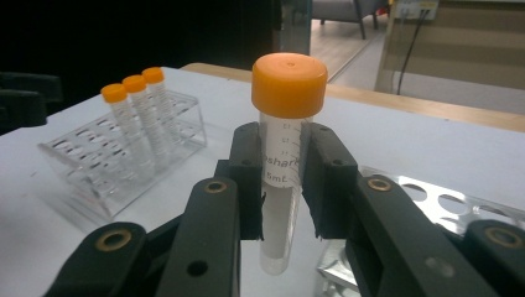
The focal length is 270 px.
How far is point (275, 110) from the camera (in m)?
0.071
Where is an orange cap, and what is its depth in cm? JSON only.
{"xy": [290, 74], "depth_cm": 6.5}
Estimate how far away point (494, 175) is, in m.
0.303
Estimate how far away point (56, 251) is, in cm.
25.4
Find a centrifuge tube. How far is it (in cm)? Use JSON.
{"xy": [154, 76], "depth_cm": 27.9}
